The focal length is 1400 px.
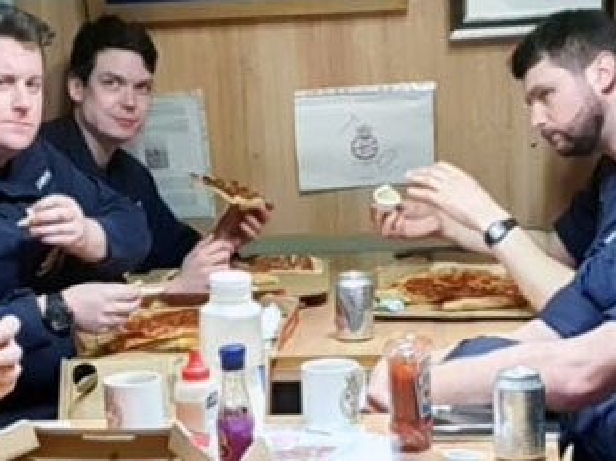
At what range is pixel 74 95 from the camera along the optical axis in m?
3.99

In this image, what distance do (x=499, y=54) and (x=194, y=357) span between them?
206 centimetres

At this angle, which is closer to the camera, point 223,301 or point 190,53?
point 223,301

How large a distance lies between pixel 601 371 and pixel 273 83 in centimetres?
190

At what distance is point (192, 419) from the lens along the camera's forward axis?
235cm

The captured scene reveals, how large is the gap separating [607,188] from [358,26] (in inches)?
39.5

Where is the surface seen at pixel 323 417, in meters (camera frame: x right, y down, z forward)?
(0.02, 0.33, 2.48)

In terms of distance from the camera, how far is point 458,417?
2.55 meters

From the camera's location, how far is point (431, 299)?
11.5 feet

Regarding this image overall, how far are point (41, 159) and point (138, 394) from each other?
1316mm

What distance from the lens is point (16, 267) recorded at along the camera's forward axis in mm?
3406

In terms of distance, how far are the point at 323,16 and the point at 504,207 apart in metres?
0.79

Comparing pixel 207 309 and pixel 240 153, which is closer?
pixel 207 309

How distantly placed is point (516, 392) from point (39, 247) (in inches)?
62.5

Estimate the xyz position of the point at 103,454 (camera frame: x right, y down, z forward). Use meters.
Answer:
(-0.35, 0.38, 2.34)

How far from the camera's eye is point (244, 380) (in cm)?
236

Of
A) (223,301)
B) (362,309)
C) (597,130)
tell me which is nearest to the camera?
(223,301)

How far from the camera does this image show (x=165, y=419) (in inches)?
97.3

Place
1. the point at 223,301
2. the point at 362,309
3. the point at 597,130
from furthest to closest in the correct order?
1. the point at 597,130
2. the point at 362,309
3. the point at 223,301

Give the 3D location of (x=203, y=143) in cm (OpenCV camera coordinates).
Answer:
(-33, -27, 433)

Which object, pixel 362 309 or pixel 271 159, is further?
pixel 271 159

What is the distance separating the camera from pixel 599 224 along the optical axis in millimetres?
3685

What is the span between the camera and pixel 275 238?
435 centimetres
